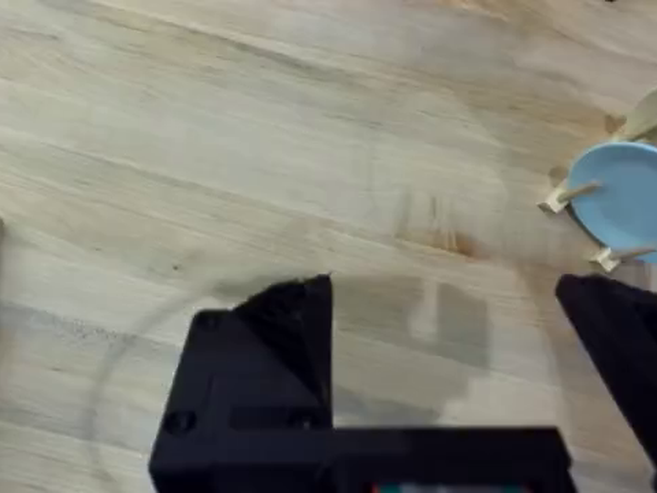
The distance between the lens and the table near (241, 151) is 44.6 centimetres.
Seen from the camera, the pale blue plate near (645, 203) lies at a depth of 38.2 centimetres.
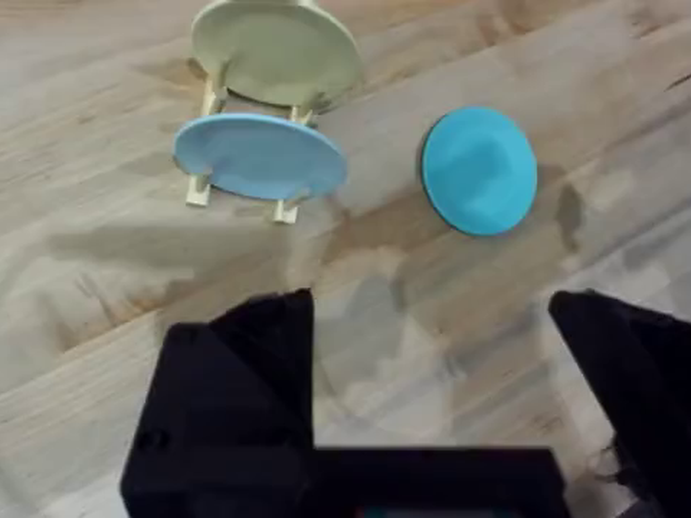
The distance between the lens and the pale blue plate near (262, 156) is 34.1 centimetres.
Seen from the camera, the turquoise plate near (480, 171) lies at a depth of 47.3 centimetres.
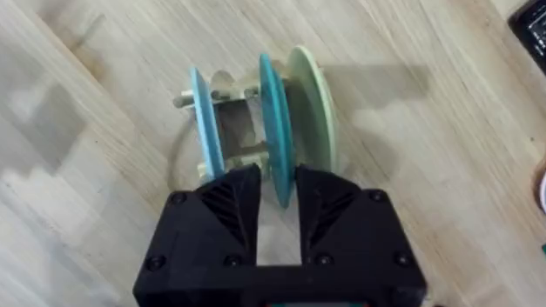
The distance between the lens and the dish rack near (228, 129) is 29.9 centimetres.
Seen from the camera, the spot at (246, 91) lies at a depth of 27.6 centimetres.
